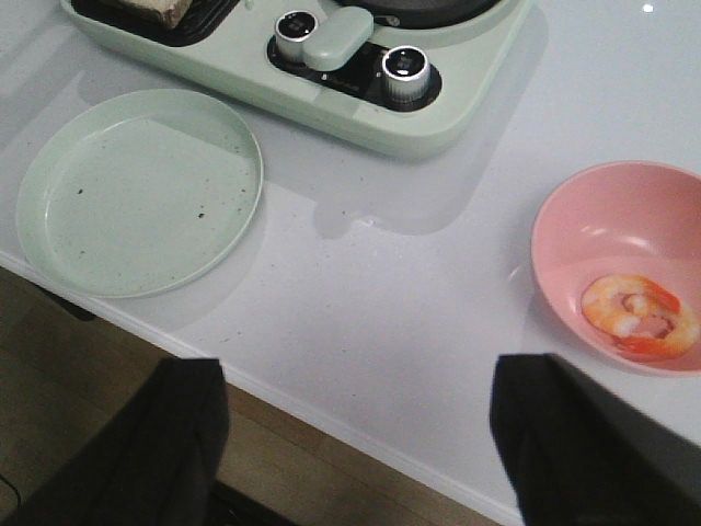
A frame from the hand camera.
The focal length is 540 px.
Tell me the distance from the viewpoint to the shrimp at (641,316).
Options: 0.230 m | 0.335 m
0.335 m
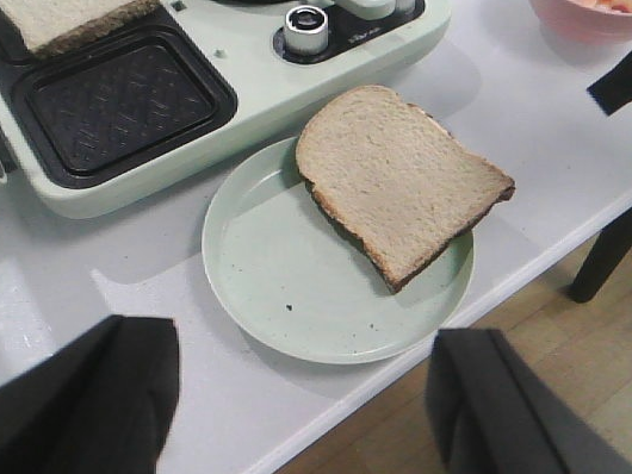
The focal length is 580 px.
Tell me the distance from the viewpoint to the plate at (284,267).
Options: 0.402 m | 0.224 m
0.402 m
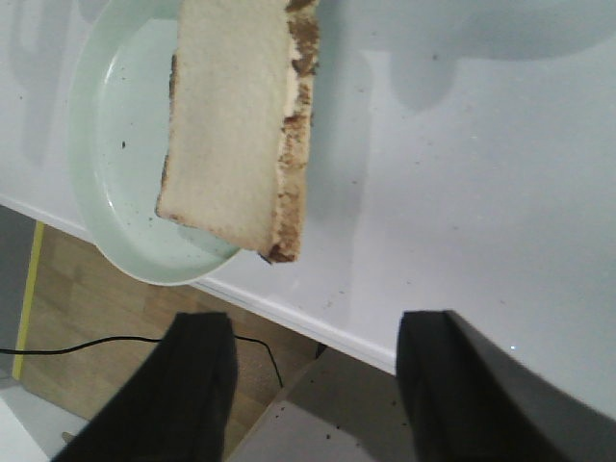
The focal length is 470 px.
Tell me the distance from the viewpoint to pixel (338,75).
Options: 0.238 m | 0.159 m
0.238 m
